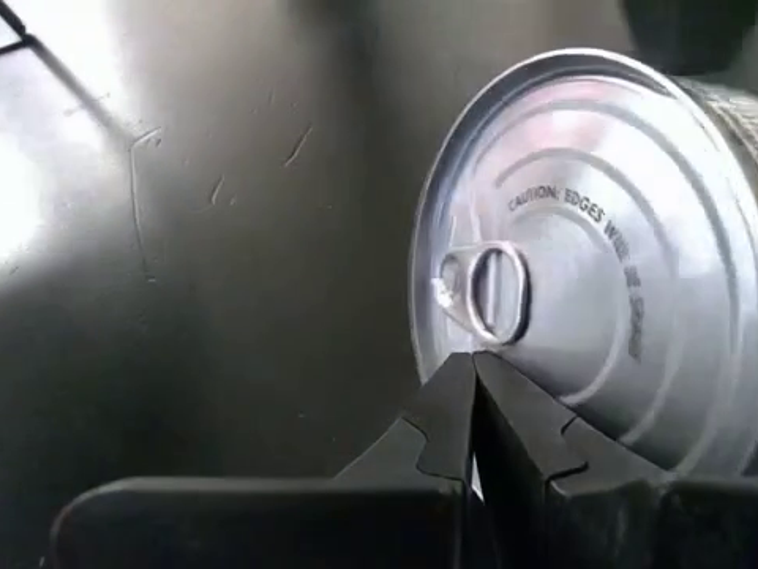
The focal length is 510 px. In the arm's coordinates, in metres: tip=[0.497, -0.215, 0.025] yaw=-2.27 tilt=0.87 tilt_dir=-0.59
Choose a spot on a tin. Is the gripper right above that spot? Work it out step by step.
Tin: at (634, 271)
Where the gripper would land: (482, 415)
Error right in the image ≈ 0.029 m
Error up in the image ≈ 0.009 m
Image right, in the arm's axes = (cos(yaw), sin(yaw)) = (cos(-2.27), sin(-2.27)) = (-0.644, -0.765)
Image up, in the arm's axes = (-sin(yaw), cos(yaw)) = (0.765, -0.644)
Move = error right · image right + error up · image up = 0.029 · (-0.644, -0.765) + 0.009 · (0.765, -0.644) = (-0.012, -0.028) m
Target = tip + move = (0.497, -0.215) + (-0.012, -0.028) = (0.485, -0.243) m
Distance to move = √((-0.012)² + (-0.028)²) = 0.030 m
Lined up (within 0.02 m)? 0.030 ≥ 0.02, so no
